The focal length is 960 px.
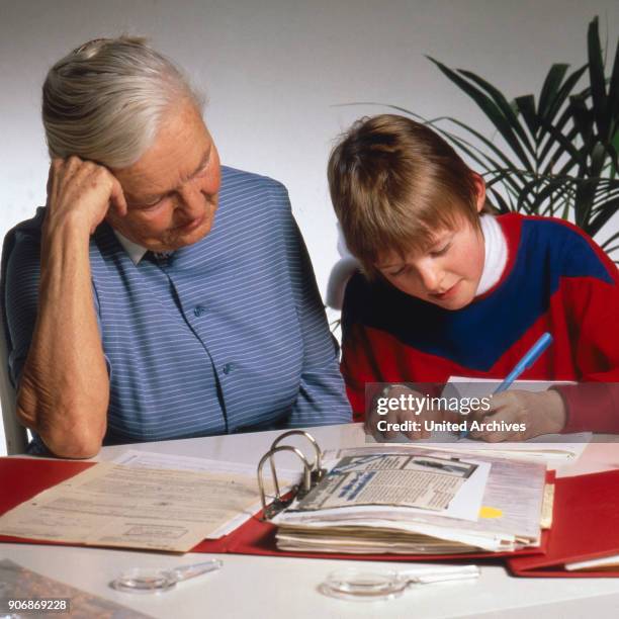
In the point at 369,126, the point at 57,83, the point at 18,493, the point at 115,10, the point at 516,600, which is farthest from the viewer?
the point at 115,10

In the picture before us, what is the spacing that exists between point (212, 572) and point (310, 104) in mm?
2548

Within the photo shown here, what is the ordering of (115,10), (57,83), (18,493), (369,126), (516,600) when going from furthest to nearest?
1. (115,10)
2. (369,126)
3. (57,83)
4. (18,493)
5. (516,600)

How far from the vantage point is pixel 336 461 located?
1.16m

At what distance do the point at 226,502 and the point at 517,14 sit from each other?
9.14 feet

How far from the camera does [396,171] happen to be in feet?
5.22

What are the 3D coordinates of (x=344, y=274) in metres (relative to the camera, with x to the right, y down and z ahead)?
(0.07, -0.07, 1.84)

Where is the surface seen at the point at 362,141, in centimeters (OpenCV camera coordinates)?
(9, -29, 167)

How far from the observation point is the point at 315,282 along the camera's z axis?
1.77 m

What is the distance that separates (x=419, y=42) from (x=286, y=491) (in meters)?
2.53

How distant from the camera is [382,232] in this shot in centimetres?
155

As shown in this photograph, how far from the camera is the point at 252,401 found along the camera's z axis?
1612 millimetres

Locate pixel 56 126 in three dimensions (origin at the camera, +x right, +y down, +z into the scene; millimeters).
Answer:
(-387, -279, 1464)

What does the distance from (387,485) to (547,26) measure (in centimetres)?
284

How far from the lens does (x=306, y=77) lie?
325 centimetres

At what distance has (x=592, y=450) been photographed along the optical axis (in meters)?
1.27

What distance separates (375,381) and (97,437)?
0.61 m

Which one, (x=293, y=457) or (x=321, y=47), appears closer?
(x=293, y=457)

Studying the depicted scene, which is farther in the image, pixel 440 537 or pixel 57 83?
pixel 57 83

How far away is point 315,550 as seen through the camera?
0.92 m

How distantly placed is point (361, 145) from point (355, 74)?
5.61 feet

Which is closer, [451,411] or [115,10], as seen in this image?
[451,411]

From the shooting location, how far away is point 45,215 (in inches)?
60.7
